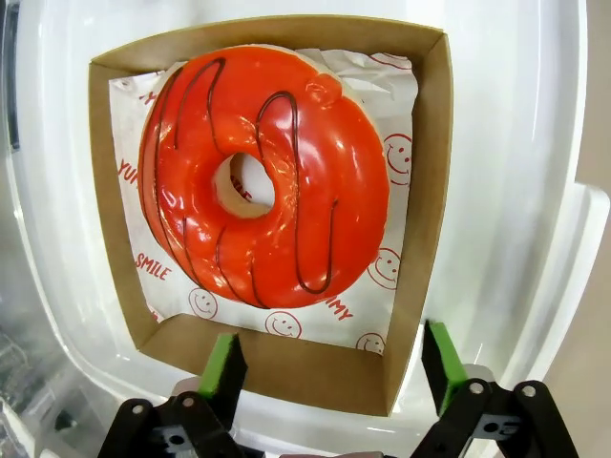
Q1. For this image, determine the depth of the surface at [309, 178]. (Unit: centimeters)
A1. 9.5

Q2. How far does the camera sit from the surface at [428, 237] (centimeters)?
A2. 10.1

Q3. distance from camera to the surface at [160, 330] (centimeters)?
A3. 16.8

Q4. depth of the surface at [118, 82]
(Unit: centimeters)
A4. 11.8

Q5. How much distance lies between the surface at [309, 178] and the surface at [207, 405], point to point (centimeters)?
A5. 7.2

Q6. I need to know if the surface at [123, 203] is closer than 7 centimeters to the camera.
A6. No.

